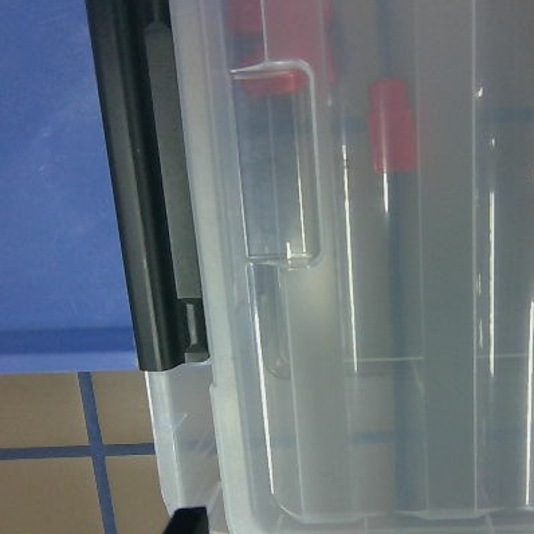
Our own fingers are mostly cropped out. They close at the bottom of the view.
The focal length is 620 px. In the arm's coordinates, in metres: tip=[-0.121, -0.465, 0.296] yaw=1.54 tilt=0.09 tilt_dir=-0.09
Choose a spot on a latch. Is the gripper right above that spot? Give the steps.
Latch: at (157, 239)
Going straight down, the gripper lands at: (368, 289)
Offset right in the picture ≈ -0.093 m
Offset up in the picture ≈ 0.060 m
Picture right, in the arm's axes = (cos(yaw), sin(yaw)) = (cos(1.54), sin(1.54)) = (0.031, 1.000)
Picture up, in the arm's axes = (-sin(yaw), cos(yaw)) = (-1.000, 0.031)
Move = offset right × picture right + offset up × picture up = -0.093 × (0.031, 1.000) + 0.060 × (-1.000, 0.031) = (-0.063, -0.091) m
Target = tip + move = (-0.121, -0.465) + (-0.063, -0.091) = (-0.184, -0.556) m
Length of the move = √((-0.063)² + (-0.091)²) = 0.111 m
Lined up (within 0.02 m)? 0.111 ≥ 0.02, so no
